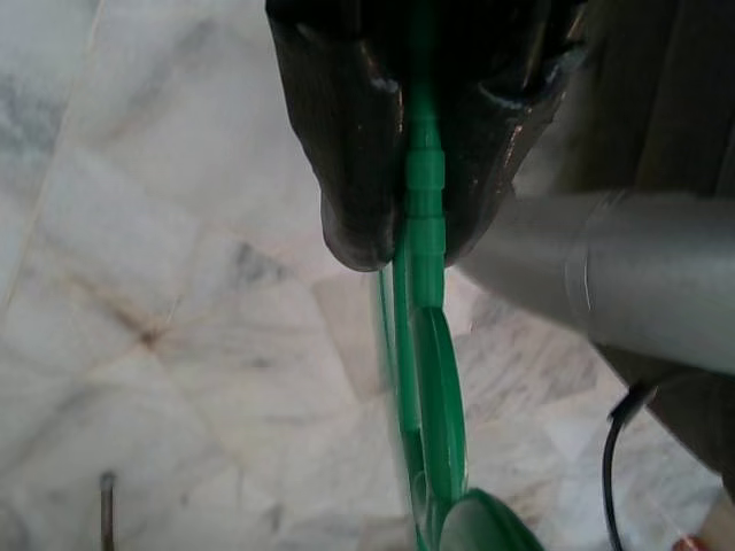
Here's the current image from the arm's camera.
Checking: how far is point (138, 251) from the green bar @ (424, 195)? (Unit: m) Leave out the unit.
0.794
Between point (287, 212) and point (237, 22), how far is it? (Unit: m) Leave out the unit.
0.292
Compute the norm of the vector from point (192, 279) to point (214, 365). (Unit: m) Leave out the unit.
0.191
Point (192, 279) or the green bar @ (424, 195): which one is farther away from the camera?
point (192, 279)
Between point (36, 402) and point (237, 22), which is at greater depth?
point (36, 402)
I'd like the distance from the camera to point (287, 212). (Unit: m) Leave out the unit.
0.793
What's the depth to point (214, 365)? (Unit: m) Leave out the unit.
0.896
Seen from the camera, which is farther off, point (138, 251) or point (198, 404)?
point (198, 404)
